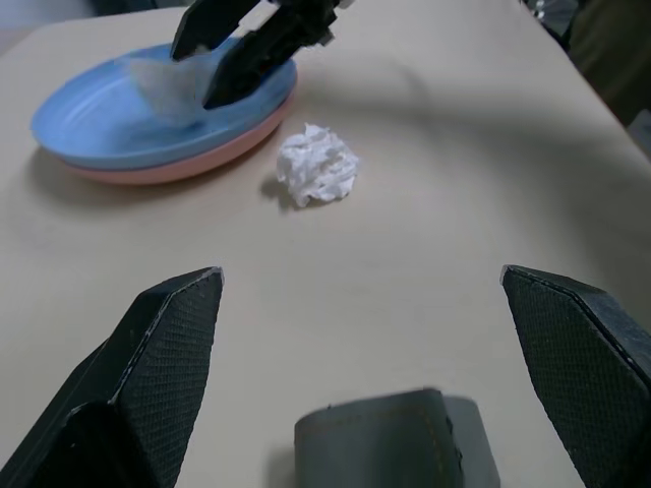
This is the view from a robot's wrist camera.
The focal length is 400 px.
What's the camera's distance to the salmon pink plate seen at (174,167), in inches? 9.6 in.
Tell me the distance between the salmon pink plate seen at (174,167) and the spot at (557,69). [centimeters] 30.3 cm.
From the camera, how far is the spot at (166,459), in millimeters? 67 mm.
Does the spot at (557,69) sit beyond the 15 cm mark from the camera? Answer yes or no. Yes.
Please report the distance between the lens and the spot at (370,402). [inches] 5.1 in.
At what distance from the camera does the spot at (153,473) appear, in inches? 2.5 in.
